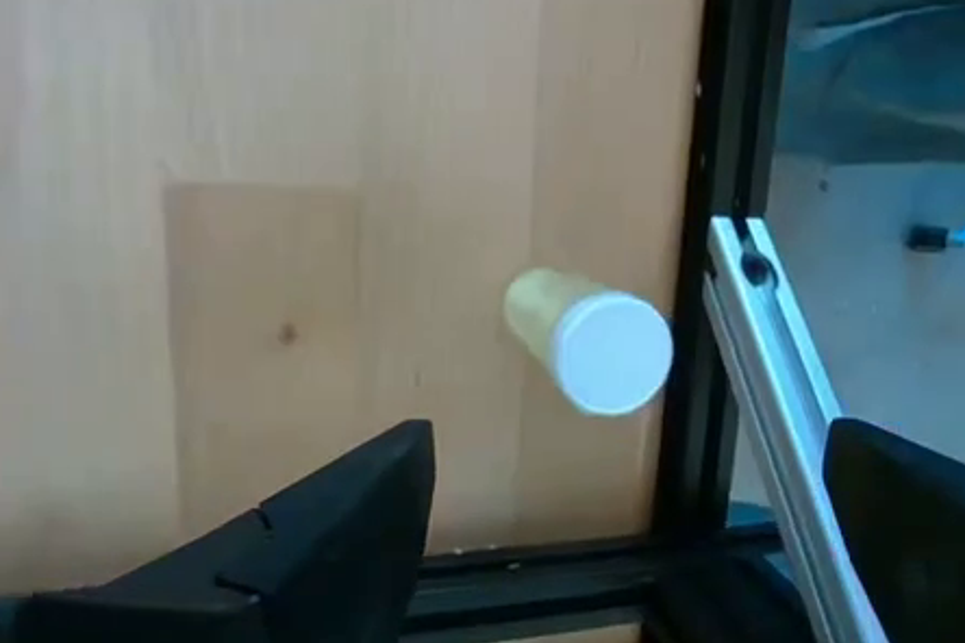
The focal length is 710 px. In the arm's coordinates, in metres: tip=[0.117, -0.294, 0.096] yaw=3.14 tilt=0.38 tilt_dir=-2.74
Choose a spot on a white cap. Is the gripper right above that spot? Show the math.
White cap: pixel (609, 339)
Going straight down, the gripper lands at: (470, 330)
Error right in the picture ~ 0.016 m
Error up in the picture ~ 0.008 m
Picture right, in the arm's axes = (cos(yaw), sin(yaw)) = (cos(3.14), sin(3.14)) = (-1.000, 0.002)
Picture up, in the arm's axes = (-sin(yaw), cos(yaw)) = (-0.002, -1.000)
Move = error right * picture right + error up * picture up = 0.016 * (-1.000, 0.002) + 0.008 * (-0.002, -1.000) = (-0.016, -0.008) m
Target = tip + move = (0.117, -0.294) + (-0.016, -0.008) = (0.101, -0.302) m
Distance to move = sqrt((-0.016)**2 + (-0.008)**2) = 0.018 m
Lined up (within 0.02 m)? 0.018 < 0.02, so yes
